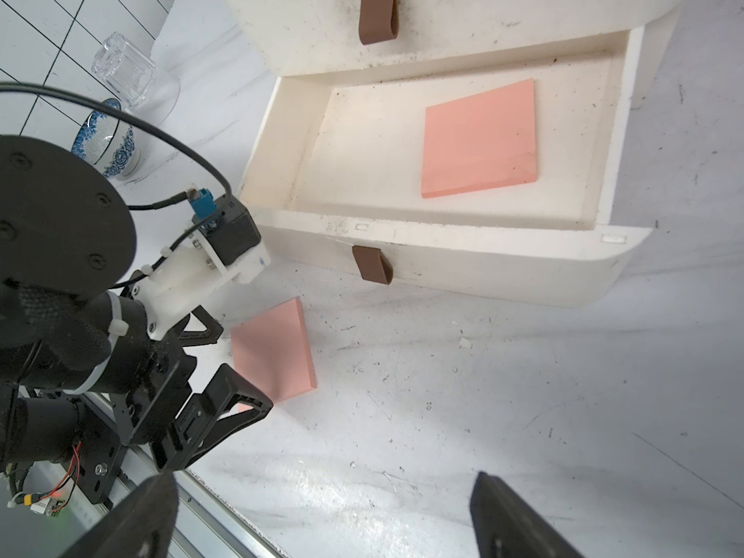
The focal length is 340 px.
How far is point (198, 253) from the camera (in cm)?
21.5
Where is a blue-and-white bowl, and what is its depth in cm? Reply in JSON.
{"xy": [117, 162], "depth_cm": 49.1}
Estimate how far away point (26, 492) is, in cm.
42.0
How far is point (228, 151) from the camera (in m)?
0.436
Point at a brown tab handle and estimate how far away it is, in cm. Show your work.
Pixel: (382, 17)
Edges: (360, 18), (398, 18)
Size in the image = 398 − 360 = 38 px
True size ≈ 2.1 cm
Distance = focal length × true size ÷ size in the image = 340 × 2.1 ÷ 38 = 18.8 cm
